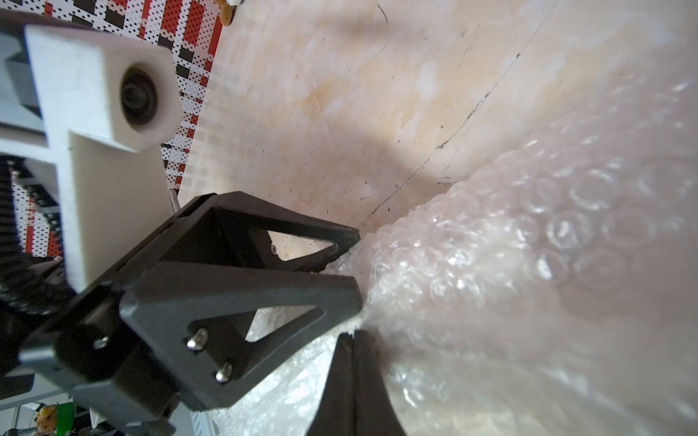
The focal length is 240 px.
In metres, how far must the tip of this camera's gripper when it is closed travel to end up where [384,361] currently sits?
0.01

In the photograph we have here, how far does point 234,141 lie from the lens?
35.0cm

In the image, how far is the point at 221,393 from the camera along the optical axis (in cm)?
11.0

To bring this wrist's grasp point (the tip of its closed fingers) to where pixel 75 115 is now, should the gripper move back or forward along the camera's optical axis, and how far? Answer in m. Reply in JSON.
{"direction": "back", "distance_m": 0.018}

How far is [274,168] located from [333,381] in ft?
0.77

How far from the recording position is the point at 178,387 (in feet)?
0.36

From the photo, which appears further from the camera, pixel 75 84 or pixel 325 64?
pixel 325 64

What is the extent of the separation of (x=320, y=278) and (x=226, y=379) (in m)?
0.06

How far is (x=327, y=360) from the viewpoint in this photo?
0.12 m

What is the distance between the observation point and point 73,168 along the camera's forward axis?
0.08 metres

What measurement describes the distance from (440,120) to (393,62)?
62 millimetres

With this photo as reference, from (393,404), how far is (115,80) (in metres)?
0.14

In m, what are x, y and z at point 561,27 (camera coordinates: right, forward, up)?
(0.100, 0.115, 0.083)

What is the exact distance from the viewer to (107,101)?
7.7 cm

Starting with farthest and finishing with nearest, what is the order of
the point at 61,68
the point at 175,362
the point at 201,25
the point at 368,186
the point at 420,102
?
the point at 201,25, the point at 368,186, the point at 420,102, the point at 175,362, the point at 61,68

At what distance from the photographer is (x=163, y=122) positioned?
0.10 m

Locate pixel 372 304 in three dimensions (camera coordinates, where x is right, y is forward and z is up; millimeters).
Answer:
(10, 108, -37)

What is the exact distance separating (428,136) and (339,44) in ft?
0.43

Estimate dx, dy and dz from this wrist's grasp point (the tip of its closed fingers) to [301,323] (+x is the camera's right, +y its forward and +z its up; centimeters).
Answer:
(-2.3, 1.8, 0.4)

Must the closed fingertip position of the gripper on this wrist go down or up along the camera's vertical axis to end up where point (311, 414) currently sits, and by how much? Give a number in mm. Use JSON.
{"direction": "down", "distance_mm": 38}

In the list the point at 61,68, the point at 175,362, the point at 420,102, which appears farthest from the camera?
the point at 420,102

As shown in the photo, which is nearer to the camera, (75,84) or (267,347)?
(75,84)

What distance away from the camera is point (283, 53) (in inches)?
11.17

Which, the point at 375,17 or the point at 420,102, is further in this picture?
the point at 375,17

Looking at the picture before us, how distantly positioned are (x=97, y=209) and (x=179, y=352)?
0.06 meters

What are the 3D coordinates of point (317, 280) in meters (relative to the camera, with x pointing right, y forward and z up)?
(-0.014, 0.106, -0.026)

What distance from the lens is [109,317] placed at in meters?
0.09
